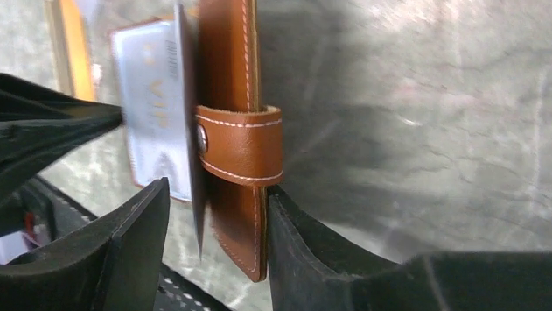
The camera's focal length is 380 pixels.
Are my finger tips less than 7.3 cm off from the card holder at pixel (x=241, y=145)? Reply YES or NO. YES
